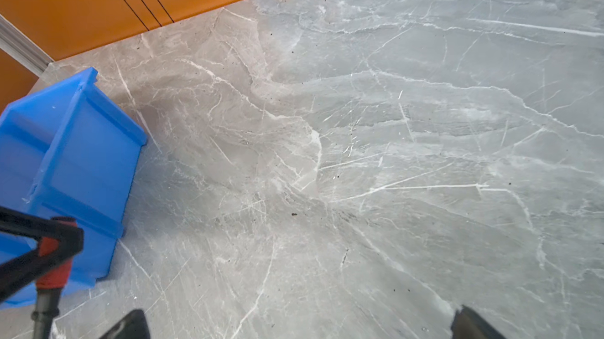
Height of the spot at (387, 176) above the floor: 0 in
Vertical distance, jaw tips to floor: 7 in
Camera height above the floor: 11 in
